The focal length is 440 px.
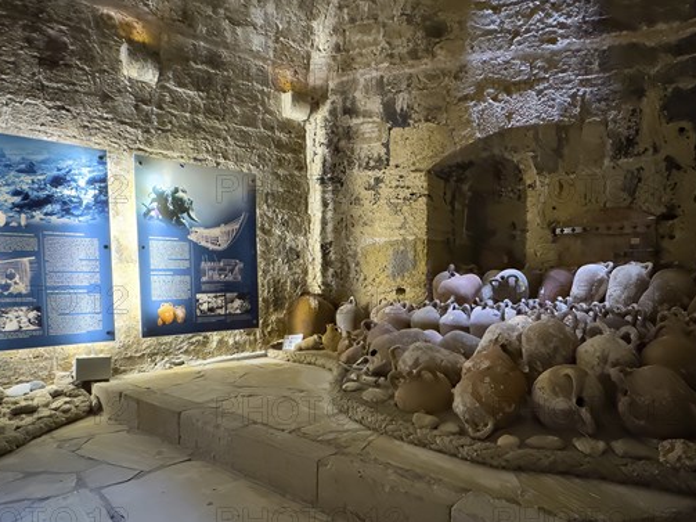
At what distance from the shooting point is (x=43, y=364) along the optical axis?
10.8 feet

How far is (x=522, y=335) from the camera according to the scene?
231cm

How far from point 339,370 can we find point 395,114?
106 inches

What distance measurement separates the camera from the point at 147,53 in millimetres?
3744

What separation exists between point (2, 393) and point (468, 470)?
3.07 metres

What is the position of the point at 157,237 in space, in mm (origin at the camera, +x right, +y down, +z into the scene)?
(-1658, -205, 3816)

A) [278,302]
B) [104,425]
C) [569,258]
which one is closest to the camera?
[104,425]

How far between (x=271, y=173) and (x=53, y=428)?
2.93 metres

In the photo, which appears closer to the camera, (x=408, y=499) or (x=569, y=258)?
(x=408, y=499)

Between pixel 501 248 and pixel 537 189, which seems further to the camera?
pixel 501 248

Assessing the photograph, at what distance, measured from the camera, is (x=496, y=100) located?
13.2 ft

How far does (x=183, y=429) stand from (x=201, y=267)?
1.84 meters

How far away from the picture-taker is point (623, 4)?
3.54 metres

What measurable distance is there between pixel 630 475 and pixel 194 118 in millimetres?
4126

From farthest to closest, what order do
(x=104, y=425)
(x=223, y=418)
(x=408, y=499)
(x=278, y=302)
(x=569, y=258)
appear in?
(x=278, y=302) → (x=569, y=258) → (x=104, y=425) → (x=223, y=418) → (x=408, y=499)

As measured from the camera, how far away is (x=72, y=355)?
341 cm

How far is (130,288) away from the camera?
3687 mm

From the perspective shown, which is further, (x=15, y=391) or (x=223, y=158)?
(x=223, y=158)

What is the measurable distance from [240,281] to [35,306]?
1672mm

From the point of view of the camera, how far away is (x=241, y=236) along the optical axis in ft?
14.3

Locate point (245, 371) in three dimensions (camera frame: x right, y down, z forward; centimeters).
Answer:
(-85, 92, 366)

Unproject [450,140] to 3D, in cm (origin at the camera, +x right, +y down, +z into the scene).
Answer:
(99, -116, 422)

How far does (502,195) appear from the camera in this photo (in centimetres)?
508
